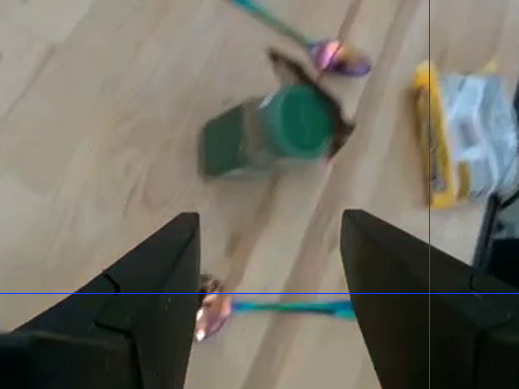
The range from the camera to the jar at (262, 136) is 28.3 centimetres.
